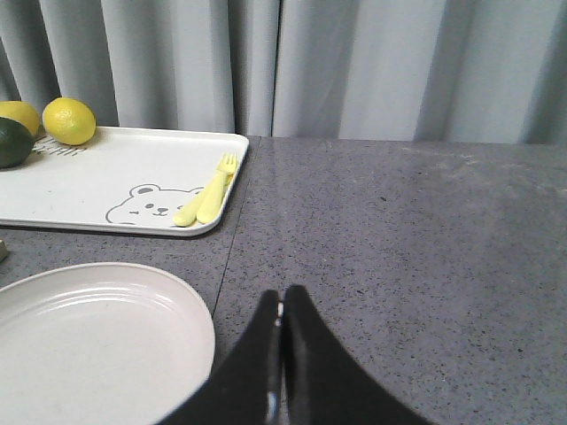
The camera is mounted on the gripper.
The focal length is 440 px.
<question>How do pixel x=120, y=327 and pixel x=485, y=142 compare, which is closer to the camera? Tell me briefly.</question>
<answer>Pixel x=120, y=327 is nearer the lens.</answer>
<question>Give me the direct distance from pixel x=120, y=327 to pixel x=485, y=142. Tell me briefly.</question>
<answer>approx 0.610 m</answer>
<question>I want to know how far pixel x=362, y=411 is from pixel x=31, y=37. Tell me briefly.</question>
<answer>About 0.783 m.</answer>
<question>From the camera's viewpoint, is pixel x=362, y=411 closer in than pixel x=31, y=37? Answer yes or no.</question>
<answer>yes</answer>
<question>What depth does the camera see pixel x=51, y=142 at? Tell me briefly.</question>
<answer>Somewhere near 0.652 m.</answer>
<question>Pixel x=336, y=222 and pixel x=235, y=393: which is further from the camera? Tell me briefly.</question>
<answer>The more distant is pixel x=336, y=222.</answer>
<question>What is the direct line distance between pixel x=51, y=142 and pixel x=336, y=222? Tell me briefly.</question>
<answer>About 0.449 m apart.</answer>
